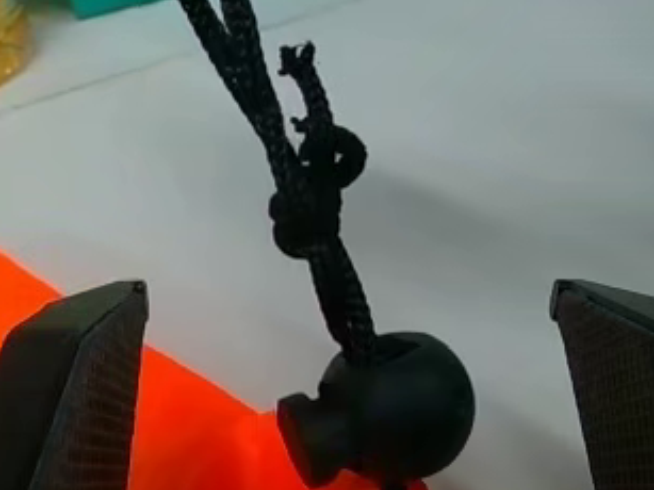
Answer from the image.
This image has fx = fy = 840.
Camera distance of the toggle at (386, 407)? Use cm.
9.1

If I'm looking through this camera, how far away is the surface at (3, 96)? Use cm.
34.4

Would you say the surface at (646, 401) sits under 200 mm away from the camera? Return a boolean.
true

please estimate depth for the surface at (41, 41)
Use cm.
39.3

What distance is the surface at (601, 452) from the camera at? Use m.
0.097

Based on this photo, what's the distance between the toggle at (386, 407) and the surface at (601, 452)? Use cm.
2.6

